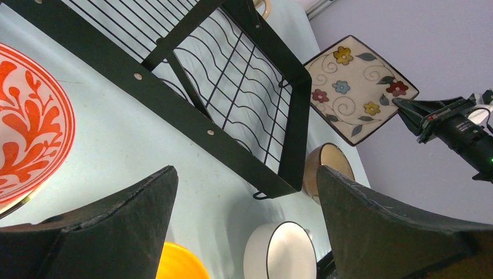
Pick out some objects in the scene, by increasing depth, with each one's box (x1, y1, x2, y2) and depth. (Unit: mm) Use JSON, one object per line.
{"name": "red patterned bowl", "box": [0, 44, 75, 203], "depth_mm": 195}
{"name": "white mug", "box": [244, 221, 317, 279], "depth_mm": 376}
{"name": "black metal dish rack", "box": [0, 0, 311, 199], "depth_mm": 391}

